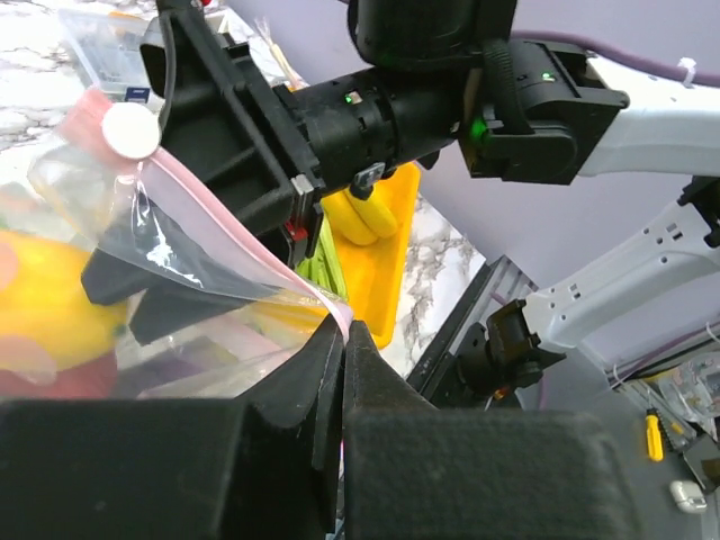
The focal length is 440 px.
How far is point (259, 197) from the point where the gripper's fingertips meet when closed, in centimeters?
6.4

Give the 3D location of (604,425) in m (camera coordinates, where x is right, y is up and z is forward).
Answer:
(0.395, -0.245, 0.713)

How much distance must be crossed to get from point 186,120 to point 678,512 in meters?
0.878

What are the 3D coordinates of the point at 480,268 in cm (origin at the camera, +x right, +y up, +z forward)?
(21.1, 1.3, 79.0)

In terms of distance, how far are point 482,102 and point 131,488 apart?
236 mm

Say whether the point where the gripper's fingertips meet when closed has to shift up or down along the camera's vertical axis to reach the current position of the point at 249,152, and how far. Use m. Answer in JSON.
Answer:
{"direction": "up", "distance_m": 0.066}

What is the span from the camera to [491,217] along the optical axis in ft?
2.657

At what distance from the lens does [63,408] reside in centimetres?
3.4

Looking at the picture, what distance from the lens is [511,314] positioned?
517mm

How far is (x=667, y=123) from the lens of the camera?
0.251 metres

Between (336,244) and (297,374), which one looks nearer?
(297,374)

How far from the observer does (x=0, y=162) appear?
0.435m

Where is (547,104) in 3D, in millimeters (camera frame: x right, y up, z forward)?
(93, 87, 222)

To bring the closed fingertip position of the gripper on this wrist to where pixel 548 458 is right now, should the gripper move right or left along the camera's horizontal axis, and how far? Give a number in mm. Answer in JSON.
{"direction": "right", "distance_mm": 20}

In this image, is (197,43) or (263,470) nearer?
(263,470)

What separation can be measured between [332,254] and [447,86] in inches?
13.79

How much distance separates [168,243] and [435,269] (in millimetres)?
584

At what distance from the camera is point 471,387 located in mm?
580

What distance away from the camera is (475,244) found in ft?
2.792

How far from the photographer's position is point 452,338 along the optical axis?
2.097 ft

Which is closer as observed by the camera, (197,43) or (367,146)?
(197,43)

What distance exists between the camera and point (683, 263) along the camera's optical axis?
0.373m

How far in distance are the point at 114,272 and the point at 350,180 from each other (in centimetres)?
12.1

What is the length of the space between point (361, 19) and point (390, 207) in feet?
1.660

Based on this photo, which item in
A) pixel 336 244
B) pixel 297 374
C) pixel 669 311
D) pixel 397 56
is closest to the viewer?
pixel 297 374

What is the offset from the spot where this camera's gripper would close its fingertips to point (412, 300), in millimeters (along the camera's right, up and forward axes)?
(78, -18, 492)

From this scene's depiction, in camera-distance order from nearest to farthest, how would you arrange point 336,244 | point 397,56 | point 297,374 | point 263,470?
1. point 263,470
2. point 297,374
3. point 397,56
4. point 336,244
